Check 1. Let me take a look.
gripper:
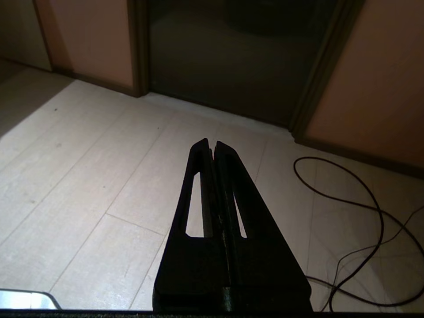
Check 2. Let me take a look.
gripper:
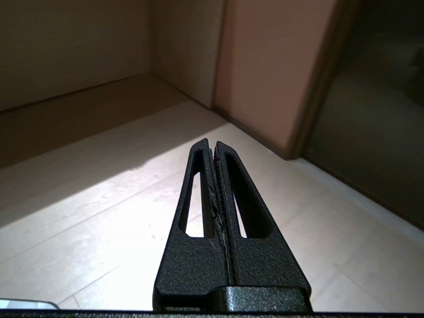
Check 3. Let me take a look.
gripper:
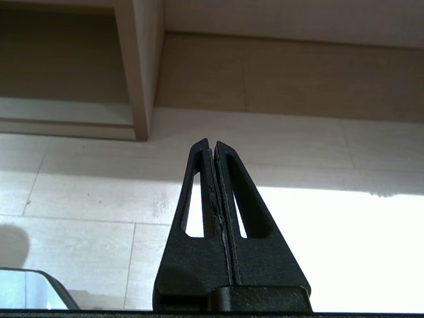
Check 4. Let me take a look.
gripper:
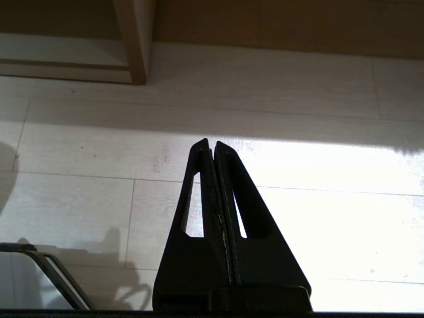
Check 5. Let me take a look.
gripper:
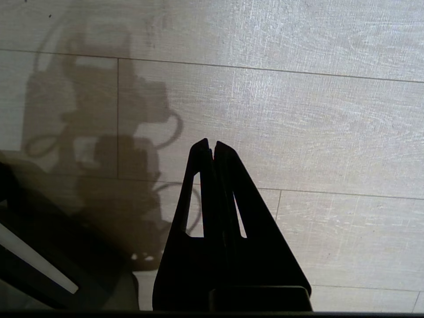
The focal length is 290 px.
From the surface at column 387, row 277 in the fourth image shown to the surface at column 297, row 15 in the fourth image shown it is 708 mm.
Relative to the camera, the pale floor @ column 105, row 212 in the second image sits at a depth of 904 mm.
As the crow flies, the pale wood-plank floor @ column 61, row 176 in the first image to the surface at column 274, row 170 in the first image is 747 mm.
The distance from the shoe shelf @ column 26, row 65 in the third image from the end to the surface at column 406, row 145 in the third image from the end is 1197 mm.
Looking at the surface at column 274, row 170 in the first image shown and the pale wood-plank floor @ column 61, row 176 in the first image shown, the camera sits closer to the pale wood-plank floor @ column 61, row 176 in the first image shown.
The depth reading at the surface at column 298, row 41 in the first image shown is 988 mm.
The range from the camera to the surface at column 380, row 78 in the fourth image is 797 mm.
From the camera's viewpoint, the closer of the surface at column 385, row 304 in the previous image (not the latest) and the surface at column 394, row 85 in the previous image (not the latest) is the surface at column 385, row 304 in the previous image (not the latest).
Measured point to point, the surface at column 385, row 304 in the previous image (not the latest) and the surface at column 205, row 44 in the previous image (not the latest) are 747 mm apart.
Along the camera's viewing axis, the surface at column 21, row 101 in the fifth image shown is 426 mm out.
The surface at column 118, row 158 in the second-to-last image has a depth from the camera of 662 mm.
